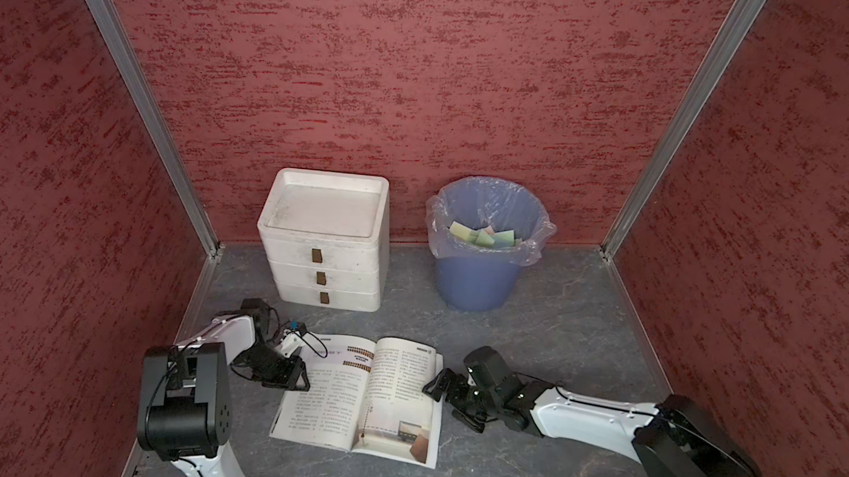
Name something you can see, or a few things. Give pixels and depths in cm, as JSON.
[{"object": "white three-drawer box", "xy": [325, 236], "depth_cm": 90.4}, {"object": "clear bin liner bag", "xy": [469, 202], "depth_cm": 100.6}]
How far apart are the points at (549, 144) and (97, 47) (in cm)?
97.0
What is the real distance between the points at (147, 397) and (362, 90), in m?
0.723
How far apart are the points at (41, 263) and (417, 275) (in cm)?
80.6
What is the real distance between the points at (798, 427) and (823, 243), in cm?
30.4
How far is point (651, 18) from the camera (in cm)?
80.4
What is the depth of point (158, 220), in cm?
99.9
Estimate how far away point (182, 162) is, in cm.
104.7
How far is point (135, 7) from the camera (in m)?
0.790
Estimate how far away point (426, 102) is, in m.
0.924
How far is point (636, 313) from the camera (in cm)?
114.5
